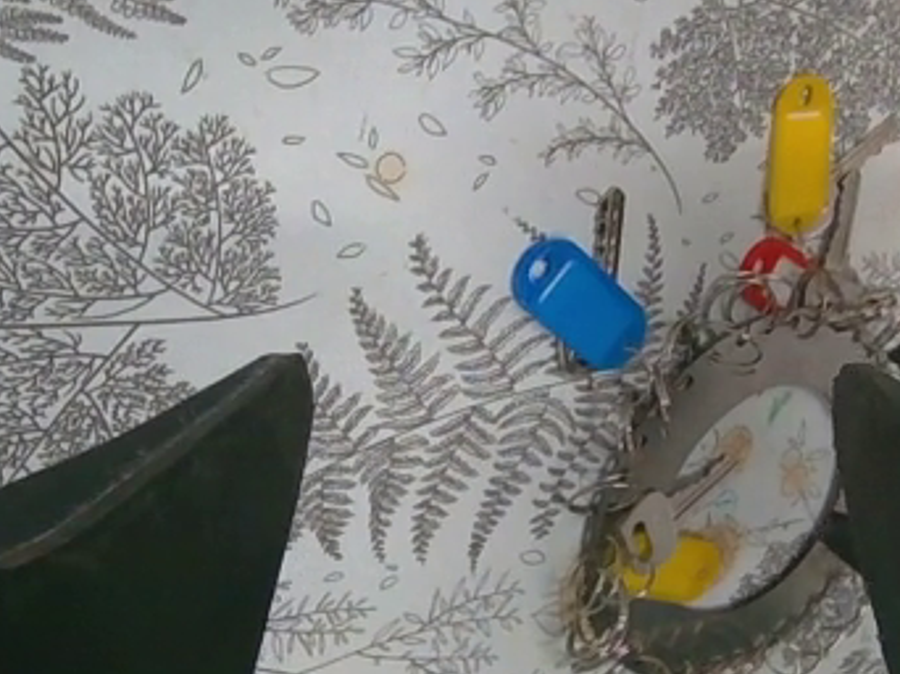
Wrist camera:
Horizontal move in the image needed to bring the blue key at (559,285) to the yellow key at (803,114): right.
Vertical direction of the yellow key at (803,114) from the blue key at (559,285) in the frame: up
